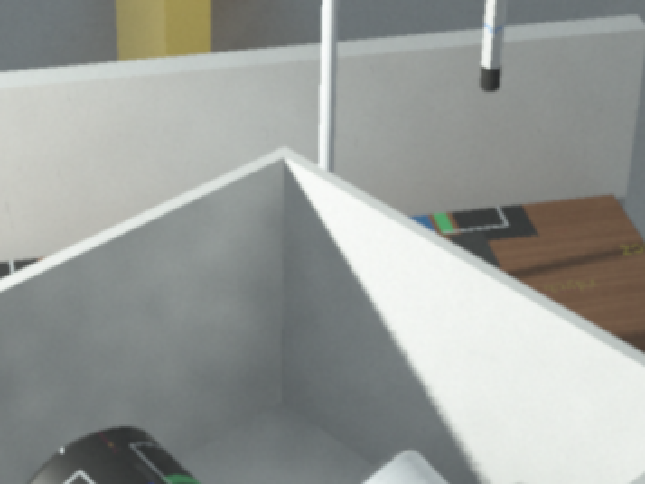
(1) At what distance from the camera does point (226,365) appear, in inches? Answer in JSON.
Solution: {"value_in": 39.4}
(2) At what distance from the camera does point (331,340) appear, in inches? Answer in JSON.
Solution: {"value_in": 39.0}
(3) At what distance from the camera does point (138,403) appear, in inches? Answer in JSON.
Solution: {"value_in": 37.9}
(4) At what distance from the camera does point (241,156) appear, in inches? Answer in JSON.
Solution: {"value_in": 46.0}
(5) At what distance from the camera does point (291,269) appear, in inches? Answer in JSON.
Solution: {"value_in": 39.1}
